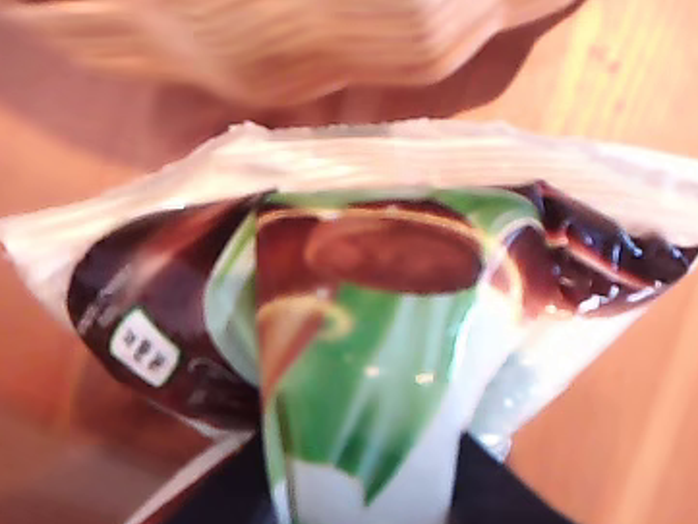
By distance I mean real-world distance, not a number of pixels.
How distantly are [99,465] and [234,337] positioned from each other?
0.148 meters

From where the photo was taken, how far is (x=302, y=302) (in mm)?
99

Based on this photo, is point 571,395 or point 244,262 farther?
point 571,395

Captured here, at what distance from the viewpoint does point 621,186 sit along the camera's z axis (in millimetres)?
120

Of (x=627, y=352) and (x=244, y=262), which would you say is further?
(x=627, y=352)

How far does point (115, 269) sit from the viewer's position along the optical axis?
0.122 m

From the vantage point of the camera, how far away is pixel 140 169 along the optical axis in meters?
0.246

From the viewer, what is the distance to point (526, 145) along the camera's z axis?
11.9 cm

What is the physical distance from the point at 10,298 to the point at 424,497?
0.630 feet

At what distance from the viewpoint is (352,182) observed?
119mm

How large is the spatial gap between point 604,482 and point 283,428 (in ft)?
0.563

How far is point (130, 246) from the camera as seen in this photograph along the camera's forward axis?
0.121 m

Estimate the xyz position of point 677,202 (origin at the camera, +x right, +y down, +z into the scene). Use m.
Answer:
(0.045, -0.008, 0.120)

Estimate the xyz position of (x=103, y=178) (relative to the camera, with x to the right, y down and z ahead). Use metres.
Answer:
(-0.070, -0.024, 0.247)

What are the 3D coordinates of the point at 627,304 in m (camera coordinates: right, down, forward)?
(0.036, 0.005, 0.114)

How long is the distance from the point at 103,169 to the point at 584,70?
13.5 centimetres

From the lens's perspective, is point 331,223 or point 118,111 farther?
point 118,111

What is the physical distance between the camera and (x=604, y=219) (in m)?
0.117

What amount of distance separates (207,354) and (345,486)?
0.107ft

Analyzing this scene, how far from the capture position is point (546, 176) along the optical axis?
0.388 ft

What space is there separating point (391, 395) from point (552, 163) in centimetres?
4.4
